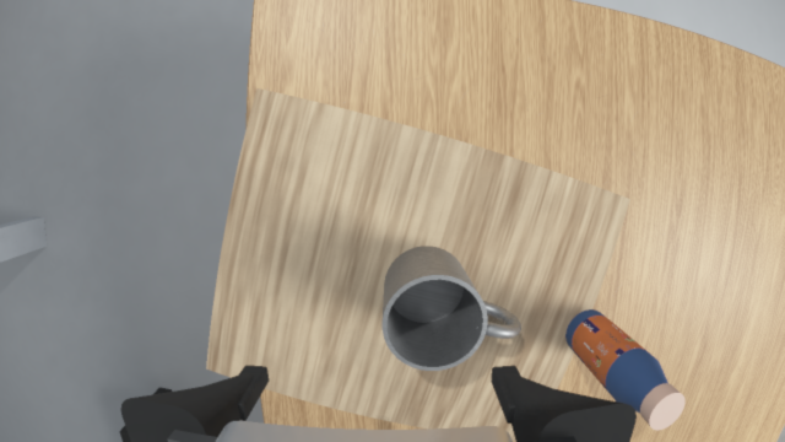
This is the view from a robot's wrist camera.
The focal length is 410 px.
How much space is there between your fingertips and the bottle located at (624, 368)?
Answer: 19.8 cm.
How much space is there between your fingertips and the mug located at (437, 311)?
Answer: 18.6 cm.
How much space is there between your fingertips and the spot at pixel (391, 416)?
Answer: 23.8 cm.
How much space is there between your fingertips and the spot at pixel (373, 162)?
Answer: 19.6 cm.
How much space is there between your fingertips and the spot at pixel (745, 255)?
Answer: 43.8 cm.
